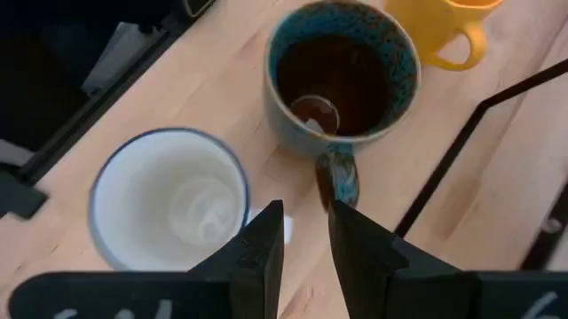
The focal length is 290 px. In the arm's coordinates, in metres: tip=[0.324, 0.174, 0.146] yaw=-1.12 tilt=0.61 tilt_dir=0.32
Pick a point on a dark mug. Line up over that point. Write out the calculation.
Dark mug: pixel (342, 74)
Spot straight below the gripper: (278, 222)
Gap right in the image ~ 0.049 m
Gap up in the image ~ 0.119 m
Image right, in the arm's axes = (cos(yaw), sin(yaw)) = (cos(-1.12), sin(-1.12)) = (0.436, -0.900)
Image up, in the arm's axes = (-sin(yaw), cos(yaw)) = (0.900, 0.436)
Move = gap right * image right + gap up * image up = 0.049 * (0.436, -0.900) + 0.119 * (0.900, 0.436) = (0.128, 0.008) m
Target = tip + move = (0.324, 0.174) + (0.128, 0.008) = (0.452, 0.182) m
Length of the move = sqrt(0.128**2 + 0.008**2) = 0.128 m
Lined up already (within 0.02 m)? 0.128 >= 0.02, so no
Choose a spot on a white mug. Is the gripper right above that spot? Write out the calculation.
White mug: pixel (169, 208)
Spot straight below the gripper: (278, 222)
Gap right in the image ~ -0.094 m
Gap up in the image ~ 0.011 m
Image right, in the arm's axes = (cos(yaw), sin(yaw)) = (cos(-1.12), sin(-1.12)) = (0.436, -0.900)
Image up, in the arm's axes = (-sin(yaw), cos(yaw)) = (0.900, 0.436)
Move = gap right * image right + gap up * image up = -0.094 * (0.436, -0.900) + 0.011 * (0.900, 0.436) = (-0.031, 0.089) m
Target = tip + move = (0.324, 0.174) + (-0.031, 0.089) = (0.293, 0.263) m
Length of the move = sqrt((-0.031)**2 + 0.089**2) = 0.094 m
Lined up (within 0.02 m)? 0.094 >= 0.02, so no
